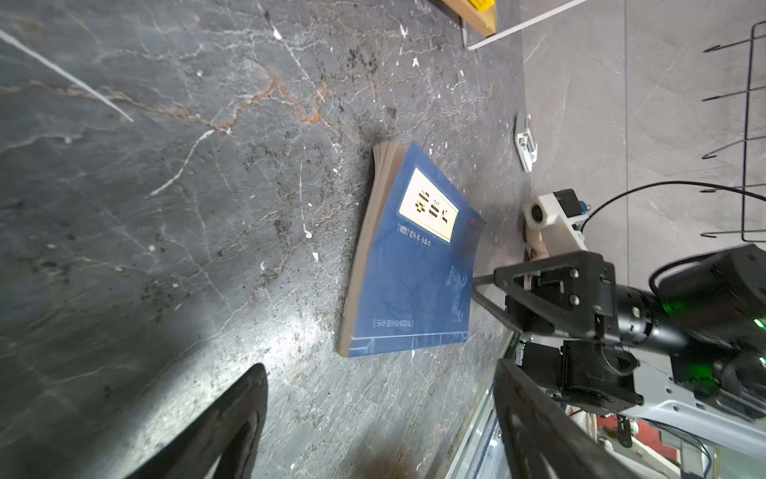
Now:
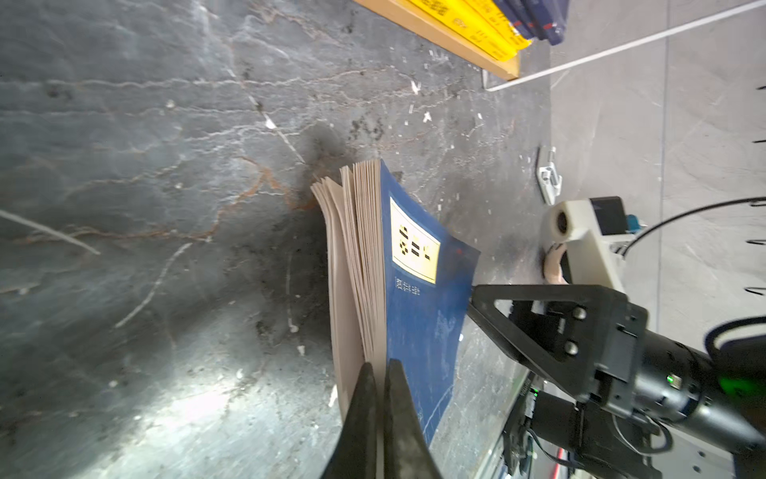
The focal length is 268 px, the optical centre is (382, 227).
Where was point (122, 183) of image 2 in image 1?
[149, 58]
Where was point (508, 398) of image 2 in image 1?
[500, 347]
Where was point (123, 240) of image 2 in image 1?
[153, 113]
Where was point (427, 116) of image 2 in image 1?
[416, 62]
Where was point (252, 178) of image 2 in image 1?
[263, 82]
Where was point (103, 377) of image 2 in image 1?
[143, 239]
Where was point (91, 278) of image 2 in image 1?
[127, 142]
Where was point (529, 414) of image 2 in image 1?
[519, 362]
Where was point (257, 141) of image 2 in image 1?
[266, 48]
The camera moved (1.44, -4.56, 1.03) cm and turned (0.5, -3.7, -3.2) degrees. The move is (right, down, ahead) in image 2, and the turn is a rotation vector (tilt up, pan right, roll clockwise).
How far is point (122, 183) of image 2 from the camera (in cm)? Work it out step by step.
Match in image 1: (149, 58)
Lens distortion: small, but non-square pixels can throw off triangulation
Depth ~ 9.0 cm
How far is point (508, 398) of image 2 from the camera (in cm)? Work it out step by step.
Match in image 1: (500, 347)
Lens distortion: small, but non-square pixels can throw off triangulation
Depth ~ 39.7 cm
